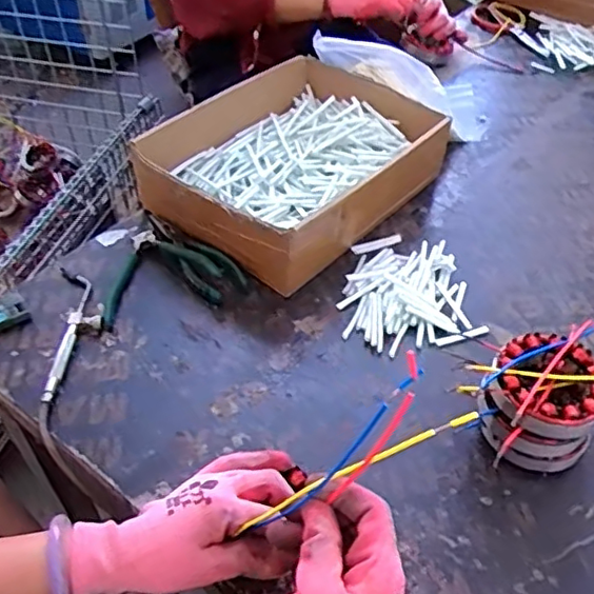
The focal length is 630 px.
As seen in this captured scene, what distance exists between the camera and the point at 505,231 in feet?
2.484

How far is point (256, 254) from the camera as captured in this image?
0.653 meters

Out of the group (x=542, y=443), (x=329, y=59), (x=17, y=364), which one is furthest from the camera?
(x=329, y=59)

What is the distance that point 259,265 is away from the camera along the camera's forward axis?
2.169 ft

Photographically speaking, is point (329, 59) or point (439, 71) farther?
point (439, 71)

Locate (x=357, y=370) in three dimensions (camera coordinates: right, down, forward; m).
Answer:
(0.058, 0.071, 0.605)

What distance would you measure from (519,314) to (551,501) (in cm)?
21.4

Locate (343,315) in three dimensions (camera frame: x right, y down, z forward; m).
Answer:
(0.049, 0.019, 0.649)

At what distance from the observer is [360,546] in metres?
0.355

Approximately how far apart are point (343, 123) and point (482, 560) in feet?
1.819

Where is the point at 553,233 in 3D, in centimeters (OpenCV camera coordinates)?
(30.8, -7.6, 75.2)

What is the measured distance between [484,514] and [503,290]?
264mm

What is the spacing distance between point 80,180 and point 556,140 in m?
0.855

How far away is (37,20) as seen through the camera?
1.408m

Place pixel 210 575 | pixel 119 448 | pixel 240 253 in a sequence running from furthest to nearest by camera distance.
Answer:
pixel 240 253, pixel 119 448, pixel 210 575

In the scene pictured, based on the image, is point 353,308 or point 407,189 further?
point 407,189

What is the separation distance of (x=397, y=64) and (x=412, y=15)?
0.856 ft

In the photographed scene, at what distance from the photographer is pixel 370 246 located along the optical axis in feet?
2.382

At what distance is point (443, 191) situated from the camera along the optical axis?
0.814 m

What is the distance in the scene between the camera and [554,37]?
113.1 cm

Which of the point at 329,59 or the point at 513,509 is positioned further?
the point at 329,59

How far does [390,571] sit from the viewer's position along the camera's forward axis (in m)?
0.343

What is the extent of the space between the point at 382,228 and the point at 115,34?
0.950m
